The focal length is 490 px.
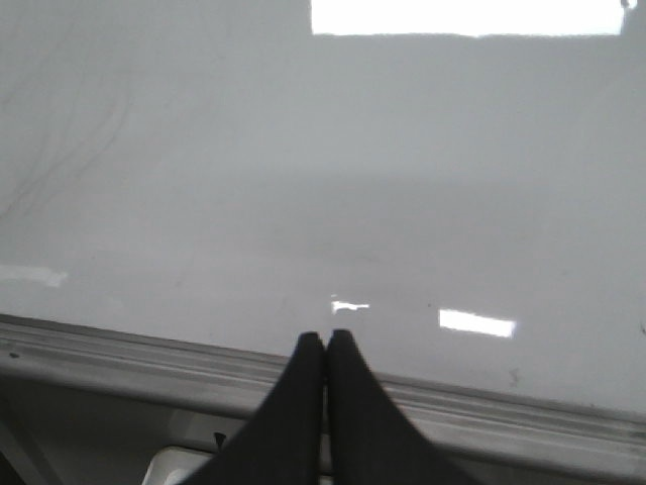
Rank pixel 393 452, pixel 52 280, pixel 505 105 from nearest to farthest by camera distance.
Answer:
pixel 393 452, pixel 505 105, pixel 52 280

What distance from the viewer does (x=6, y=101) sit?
19.0cm

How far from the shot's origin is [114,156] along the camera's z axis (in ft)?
0.615

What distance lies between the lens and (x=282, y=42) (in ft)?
0.571

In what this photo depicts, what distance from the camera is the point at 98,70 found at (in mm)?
184

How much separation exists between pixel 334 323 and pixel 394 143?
0.068m

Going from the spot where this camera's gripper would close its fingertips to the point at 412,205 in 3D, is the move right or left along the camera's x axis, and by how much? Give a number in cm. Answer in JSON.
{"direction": "right", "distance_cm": 2.9}

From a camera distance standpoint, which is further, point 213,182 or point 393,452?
point 213,182

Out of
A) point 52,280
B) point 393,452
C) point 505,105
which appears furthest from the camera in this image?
point 52,280

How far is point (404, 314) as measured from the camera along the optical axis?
0.179 metres

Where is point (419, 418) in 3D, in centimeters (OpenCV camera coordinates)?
(3.3, 6.6, 17.5)

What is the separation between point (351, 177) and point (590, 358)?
0.103m

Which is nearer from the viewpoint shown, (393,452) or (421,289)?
(393,452)

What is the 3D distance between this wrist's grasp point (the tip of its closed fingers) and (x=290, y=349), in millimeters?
66

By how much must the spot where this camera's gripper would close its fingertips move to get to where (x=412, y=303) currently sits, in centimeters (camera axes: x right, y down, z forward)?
(3.0, -0.6, 6.1)

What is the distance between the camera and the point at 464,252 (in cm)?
17.4

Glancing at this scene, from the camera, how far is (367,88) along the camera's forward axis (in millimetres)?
171

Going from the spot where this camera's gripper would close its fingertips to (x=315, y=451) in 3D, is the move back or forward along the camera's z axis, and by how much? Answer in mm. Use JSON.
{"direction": "back", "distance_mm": 47}

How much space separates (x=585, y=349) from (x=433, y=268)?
5.8 cm

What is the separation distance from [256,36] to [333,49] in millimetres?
28

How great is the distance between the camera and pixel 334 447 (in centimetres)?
7.3

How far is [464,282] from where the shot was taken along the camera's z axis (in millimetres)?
176

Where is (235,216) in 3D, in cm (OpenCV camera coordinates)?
(-3.4, -0.6, 18.3)

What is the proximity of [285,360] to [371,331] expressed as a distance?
0.034 meters

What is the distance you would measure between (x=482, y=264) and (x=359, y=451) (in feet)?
0.390

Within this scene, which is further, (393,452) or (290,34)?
(290,34)

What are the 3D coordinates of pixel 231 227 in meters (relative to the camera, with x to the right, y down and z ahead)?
(-0.036, -0.002, 0.184)
